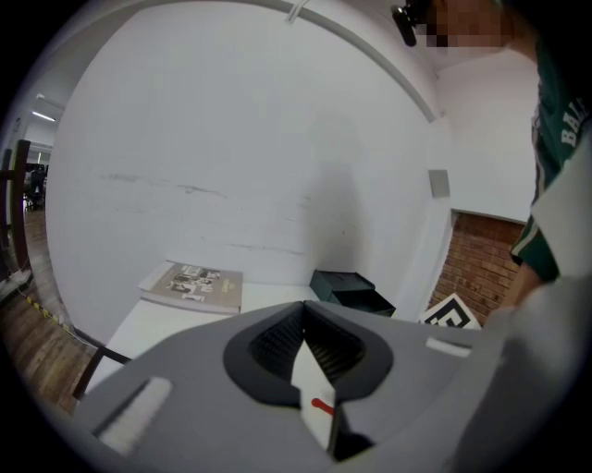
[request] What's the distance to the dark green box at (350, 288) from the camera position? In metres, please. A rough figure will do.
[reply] 0.49 m.
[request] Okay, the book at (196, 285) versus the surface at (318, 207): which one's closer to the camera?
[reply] I'd say the book at (196, 285).
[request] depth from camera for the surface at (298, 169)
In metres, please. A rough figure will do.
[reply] Roughly 0.46 m.
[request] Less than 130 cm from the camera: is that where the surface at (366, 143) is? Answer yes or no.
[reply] yes
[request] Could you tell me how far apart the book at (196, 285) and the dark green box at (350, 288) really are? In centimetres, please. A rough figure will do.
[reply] 50 cm or so.
